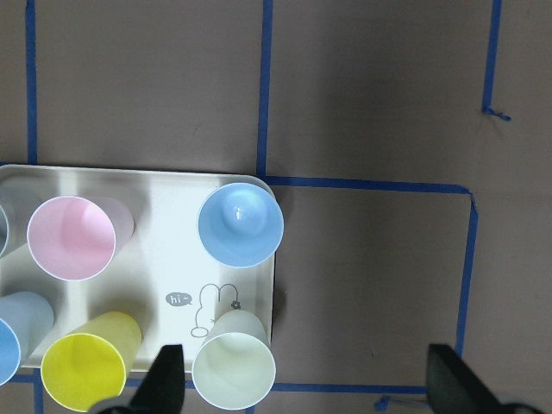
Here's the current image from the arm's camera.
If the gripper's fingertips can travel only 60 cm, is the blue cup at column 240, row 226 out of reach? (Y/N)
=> N.
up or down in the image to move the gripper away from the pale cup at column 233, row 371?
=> Up.
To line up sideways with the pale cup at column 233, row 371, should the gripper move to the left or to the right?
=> Left.
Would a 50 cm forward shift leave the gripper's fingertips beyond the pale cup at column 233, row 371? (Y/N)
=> Y.
